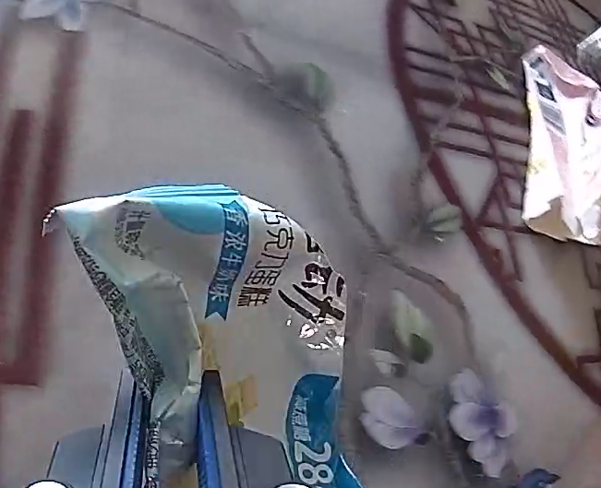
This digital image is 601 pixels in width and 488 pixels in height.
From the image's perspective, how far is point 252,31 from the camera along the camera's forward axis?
0.979 feet

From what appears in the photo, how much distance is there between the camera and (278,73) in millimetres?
291

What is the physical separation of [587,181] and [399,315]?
156 mm

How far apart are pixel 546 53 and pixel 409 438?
296 mm

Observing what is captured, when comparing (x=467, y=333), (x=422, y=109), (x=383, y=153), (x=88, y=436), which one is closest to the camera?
(x=88, y=436)

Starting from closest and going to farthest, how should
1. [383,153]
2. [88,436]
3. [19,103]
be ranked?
[88,436] < [19,103] < [383,153]

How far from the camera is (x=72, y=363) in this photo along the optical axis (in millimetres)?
191

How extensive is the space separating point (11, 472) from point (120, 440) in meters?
0.11

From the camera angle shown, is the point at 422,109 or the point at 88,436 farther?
the point at 422,109

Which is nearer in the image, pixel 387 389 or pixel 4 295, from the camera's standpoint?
pixel 4 295

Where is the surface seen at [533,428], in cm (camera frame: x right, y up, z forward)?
(12.1, -9.0, 26.0)

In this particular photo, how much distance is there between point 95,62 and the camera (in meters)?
0.25

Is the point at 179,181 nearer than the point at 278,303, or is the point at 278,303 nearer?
the point at 278,303

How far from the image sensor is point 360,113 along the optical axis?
0.30 m

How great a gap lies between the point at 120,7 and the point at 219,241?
21.6 cm

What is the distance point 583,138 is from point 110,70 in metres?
0.29

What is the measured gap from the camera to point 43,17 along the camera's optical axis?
0.826 ft

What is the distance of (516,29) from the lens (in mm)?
420

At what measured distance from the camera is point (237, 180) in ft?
0.83

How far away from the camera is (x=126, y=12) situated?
0.896 feet

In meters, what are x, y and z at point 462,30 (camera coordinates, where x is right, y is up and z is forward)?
(0.124, 0.152, 0.384)

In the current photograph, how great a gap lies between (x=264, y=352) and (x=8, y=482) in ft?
0.36

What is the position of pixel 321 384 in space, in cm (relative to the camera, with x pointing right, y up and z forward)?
(0.6, -3.6, 14.4)
